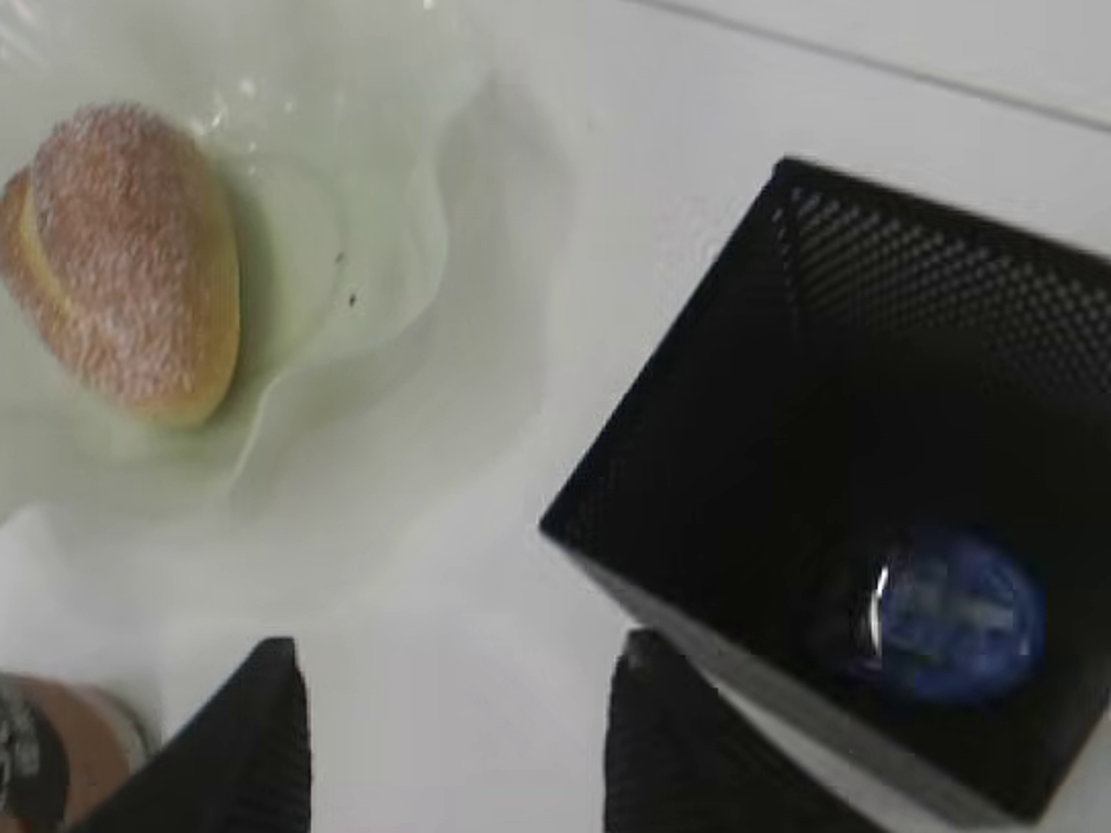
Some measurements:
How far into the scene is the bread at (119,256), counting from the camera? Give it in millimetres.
275 mm

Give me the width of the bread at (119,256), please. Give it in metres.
0.068 m

